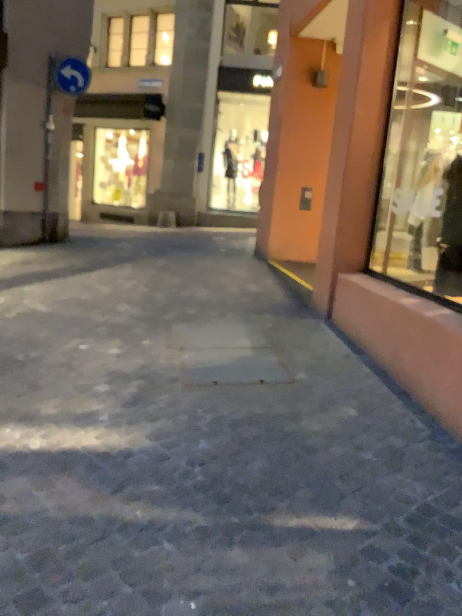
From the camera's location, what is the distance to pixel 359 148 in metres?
4.86

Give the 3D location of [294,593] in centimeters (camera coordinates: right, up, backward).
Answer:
(20, -90, -189)

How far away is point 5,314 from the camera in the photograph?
4.99 meters

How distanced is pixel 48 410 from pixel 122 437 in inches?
21.3

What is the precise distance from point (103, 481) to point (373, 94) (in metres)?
3.78

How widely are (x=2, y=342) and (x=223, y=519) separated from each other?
2682 mm

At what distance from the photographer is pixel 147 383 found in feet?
11.9

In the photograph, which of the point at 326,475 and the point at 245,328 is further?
the point at 245,328

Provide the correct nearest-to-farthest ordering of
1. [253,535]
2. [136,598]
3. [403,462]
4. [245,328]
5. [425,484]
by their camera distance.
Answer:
[136,598] < [253,535] < [425,484] < [403,462] < [245,328]

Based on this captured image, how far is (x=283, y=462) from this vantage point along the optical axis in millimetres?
2724

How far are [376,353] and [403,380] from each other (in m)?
0.48

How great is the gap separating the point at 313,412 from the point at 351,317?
1485 mm

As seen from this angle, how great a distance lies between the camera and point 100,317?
4961 mm

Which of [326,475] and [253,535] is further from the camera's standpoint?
[326,475]

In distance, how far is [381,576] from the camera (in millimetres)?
2004

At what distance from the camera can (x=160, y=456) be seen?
2730 mm

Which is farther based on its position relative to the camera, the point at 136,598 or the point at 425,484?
the point at 425,484

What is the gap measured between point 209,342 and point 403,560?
2520mm

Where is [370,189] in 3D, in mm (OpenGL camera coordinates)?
(1182, 1003, -4940)

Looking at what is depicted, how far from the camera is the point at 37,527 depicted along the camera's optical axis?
2168mm

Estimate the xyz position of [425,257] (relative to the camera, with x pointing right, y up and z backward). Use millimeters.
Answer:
(1441, 374, -4353)

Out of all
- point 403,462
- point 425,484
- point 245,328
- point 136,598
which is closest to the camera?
point 136,598

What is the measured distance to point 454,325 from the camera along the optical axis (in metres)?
3.29
